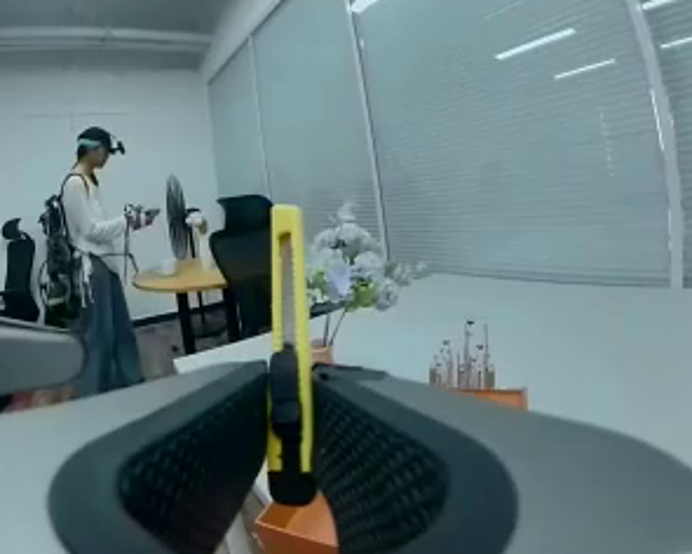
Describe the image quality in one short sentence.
The image is slightly soft and low in resolution, with a cool bluish tint and wide-angle distortion.
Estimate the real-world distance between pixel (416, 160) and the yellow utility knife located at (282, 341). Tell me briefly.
Looks like 1.41 meters.
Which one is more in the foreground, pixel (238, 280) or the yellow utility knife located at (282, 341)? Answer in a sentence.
It's the yellow utility knife located at (282, 341).
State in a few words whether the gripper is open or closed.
mostly closed, gripping an object
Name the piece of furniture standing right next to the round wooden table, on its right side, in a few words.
a black office chair
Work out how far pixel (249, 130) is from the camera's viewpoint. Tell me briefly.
Depth: 2.53 meters.
